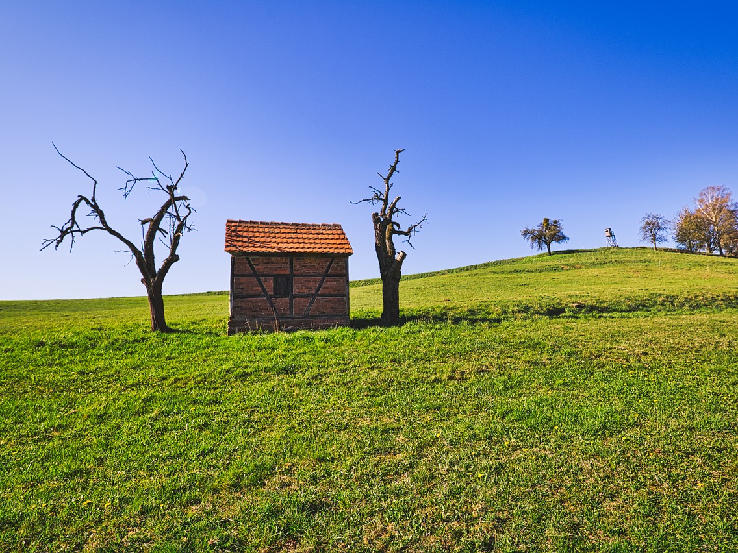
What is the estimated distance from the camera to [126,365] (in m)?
10.1

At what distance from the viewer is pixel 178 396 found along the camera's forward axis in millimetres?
8007

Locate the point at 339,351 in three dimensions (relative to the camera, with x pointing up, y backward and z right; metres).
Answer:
(-2.30, -11.14, -0.91)

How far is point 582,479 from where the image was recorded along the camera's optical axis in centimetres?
505

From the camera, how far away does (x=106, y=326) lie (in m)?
15.2

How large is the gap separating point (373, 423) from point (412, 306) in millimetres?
13044

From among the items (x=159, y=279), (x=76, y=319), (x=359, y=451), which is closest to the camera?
(x=359, y=451)

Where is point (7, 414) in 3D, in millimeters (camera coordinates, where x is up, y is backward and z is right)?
(-2745, -7156, -7177)

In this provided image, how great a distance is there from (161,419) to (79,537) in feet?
9.81

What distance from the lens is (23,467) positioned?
5.40 m

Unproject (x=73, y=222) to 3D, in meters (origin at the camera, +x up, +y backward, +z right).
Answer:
(2.15, -14.43, -11.81)

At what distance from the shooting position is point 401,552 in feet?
12.6

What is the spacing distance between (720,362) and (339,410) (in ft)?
34.2

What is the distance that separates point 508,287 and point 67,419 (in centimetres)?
2749

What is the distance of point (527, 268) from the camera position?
41.6m

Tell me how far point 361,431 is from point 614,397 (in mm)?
5503

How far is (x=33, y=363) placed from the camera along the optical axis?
10.1m

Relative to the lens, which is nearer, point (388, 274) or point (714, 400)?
point (714, 400)

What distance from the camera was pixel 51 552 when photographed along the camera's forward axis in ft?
12.7

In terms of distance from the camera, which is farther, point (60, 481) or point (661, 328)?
point (661, 328)

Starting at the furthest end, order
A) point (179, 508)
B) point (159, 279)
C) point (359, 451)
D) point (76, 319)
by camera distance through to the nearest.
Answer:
point (76, 319)
point (159, 279)
point (359, 451)
point (179, 508)

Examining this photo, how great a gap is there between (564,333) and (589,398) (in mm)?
5505
